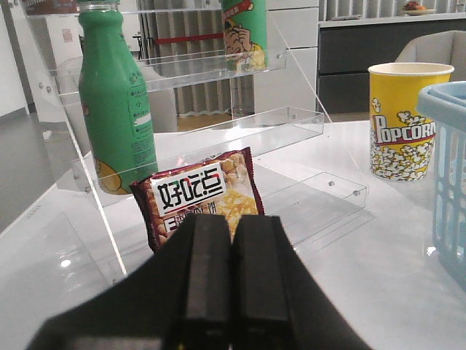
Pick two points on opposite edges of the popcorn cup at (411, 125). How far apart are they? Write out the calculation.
Actual size ≈ 19.8 cm
Edges: (411, 62), (411, 180)
Size in pixels = 180 − 62 = 118 px
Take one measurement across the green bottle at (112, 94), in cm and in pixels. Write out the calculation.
Actual size ≈ 6.4 cm
Edges: (81, 101), (146, 88)
Size in pixels = √((146 − 81)² + (101 − 88)²) = 66 px
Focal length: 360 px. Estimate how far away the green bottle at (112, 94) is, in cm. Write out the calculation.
Depth = focal length × actual size / size in pixels = 360 × 6.4 / 66 = 34.9 cm
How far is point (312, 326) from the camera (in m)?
0.069
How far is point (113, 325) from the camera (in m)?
0.062
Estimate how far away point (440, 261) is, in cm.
39.9
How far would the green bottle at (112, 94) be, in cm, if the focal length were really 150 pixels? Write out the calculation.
Depth = focal length × actual size / size in pixels = 150 × 6.4 / 66 = 14.5 cm
